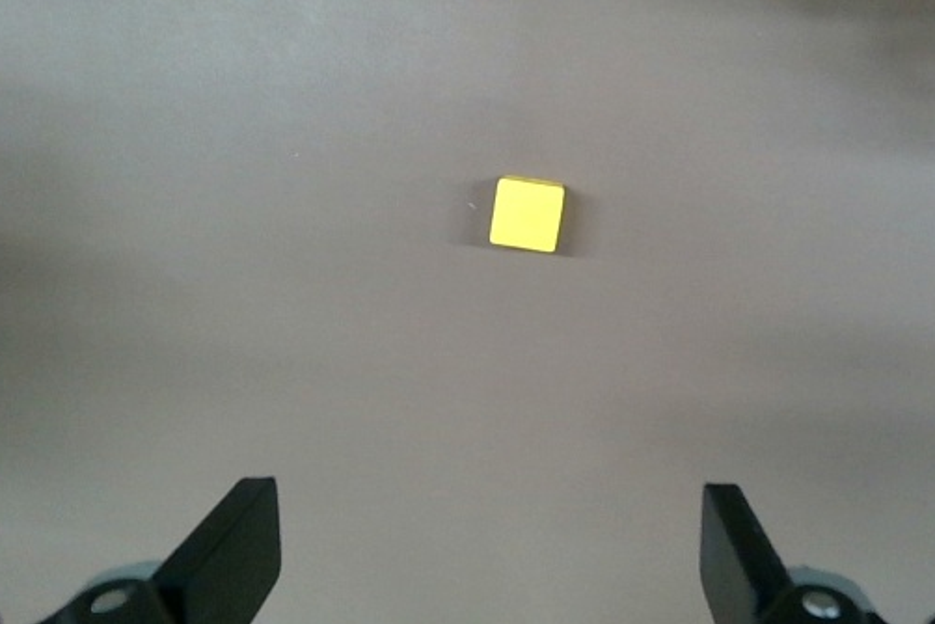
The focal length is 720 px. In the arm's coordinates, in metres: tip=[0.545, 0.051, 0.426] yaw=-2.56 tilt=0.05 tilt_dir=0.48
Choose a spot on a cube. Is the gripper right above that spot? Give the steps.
Cube: pixel (526, 215)
Spot straight below the gripper: (555, 253)
Gap right in the image: about -0.019 m
Gap up in the image: about 0.036 m
Image right, in the arm's axes = (cos(yaw), sin(yaw)) = (cos(-2.56), sin(-2.56)) = (-0.836, -0.549)
Image up, in the arm's axes = (-sin(yaw), cos(yaw)) = (0.549, -0.836)
Move = gap right * image right + gap up * image up = -0.019 * (-0.836, -0.549) + 0.036 * (0.549, -0.836) = (0.036, -0.020) m
Target = tip + move = (0.545, 0.051) + (0.036, -0.020) = (0.581, 0.031) m
Length of the move = sqrt(0.036^2 + (-0.020)^2) = 0.041 m
Lined up (within 0.02 m)? 0.041 >= 0.02, so no
